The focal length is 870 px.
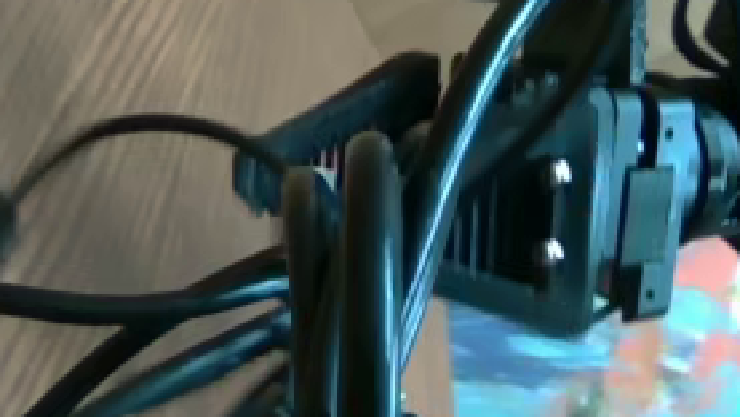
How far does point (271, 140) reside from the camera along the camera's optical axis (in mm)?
262

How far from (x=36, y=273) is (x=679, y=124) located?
0.218m

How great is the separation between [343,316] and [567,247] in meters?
0.156

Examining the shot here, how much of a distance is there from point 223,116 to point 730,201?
0.964ft

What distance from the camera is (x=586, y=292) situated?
226 millimetres

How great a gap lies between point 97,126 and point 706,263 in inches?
37.31

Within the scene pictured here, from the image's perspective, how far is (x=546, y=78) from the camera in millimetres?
230

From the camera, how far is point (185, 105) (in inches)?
17.89

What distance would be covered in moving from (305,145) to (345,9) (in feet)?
1.929

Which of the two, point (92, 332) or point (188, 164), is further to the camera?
point (188, 164)

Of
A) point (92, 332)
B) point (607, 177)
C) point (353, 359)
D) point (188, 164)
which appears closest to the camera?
point (353, 359)

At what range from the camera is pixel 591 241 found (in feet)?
0.736

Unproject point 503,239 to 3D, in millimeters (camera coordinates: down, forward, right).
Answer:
(8, 227, 34)

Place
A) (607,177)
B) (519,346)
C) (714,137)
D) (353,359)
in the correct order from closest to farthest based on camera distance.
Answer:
1. (353,359)
2. (607,177)
3. (714,137)
4. (519,346)

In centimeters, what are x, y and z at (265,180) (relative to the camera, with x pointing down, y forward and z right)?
(-0.9, 26.1, -3.1)

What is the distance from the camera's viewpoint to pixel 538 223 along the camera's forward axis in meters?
0.226

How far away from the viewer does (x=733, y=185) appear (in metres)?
0.278

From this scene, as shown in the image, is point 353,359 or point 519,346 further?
point 519,346

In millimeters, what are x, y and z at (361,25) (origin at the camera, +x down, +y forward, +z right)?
(-184, 863, -8)

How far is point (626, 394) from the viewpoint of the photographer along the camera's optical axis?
51.57 inches

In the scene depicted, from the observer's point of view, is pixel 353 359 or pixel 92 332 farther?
pixel 92 332

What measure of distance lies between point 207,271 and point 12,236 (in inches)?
4.98

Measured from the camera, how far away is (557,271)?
0.227 metres
